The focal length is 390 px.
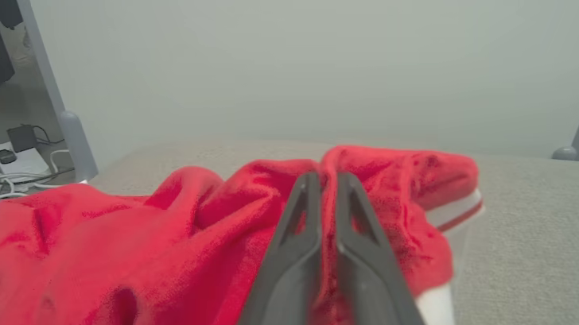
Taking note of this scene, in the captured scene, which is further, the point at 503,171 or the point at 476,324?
the point at 503,171

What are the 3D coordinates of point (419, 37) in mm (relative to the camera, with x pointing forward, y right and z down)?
(608, 209, -202)

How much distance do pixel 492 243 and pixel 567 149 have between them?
52.0 centimetres

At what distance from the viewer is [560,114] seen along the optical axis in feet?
2.033

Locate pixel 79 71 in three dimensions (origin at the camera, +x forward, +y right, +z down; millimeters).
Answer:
(782, -396, -172)

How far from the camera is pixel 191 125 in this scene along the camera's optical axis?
79.1 cm

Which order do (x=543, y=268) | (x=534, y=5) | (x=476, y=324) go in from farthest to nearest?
(x=534, y=5)
(x=543, y=268)
(x=476, y=324)

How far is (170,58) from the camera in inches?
28.51

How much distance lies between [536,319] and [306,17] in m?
0.545

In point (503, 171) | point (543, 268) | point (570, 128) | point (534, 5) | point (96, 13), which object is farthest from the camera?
point (96, 13)

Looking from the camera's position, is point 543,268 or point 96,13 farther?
point 96,13

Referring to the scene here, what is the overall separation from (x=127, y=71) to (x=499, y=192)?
0.675m

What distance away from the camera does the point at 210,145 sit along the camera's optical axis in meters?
0.459

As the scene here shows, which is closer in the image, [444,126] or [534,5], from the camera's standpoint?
[534,5]

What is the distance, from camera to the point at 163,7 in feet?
2.221

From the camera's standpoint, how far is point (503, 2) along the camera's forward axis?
21.76 inches

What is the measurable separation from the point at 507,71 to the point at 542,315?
499 millimetres

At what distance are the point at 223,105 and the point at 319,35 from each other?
9.03 inches

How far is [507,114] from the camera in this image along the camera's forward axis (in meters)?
0.639

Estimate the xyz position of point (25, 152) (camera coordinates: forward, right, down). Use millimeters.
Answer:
(1176, -743, -29)

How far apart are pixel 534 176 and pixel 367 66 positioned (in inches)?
14.11

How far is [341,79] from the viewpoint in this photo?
0.674 m

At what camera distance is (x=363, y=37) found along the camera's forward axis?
2.064ft
